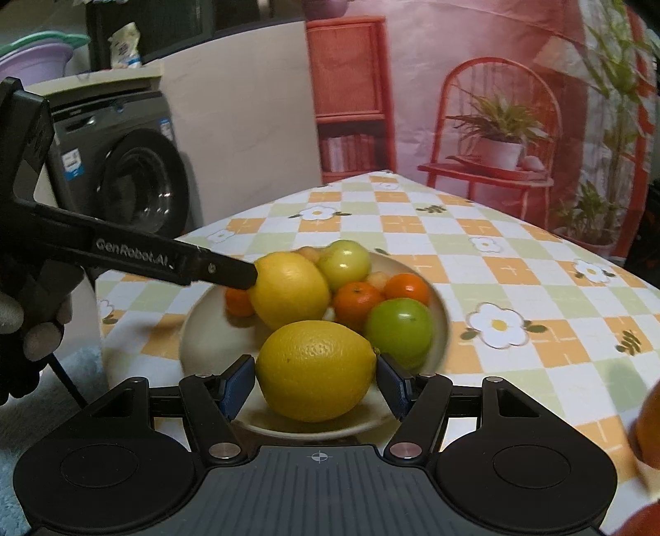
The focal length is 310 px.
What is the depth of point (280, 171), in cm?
114.8
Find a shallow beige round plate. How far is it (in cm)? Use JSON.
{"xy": [211, 343], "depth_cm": 22.9}
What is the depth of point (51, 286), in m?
0.12
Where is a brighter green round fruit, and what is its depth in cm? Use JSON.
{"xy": [399, 326], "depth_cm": 17.9}
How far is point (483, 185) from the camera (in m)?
0.78
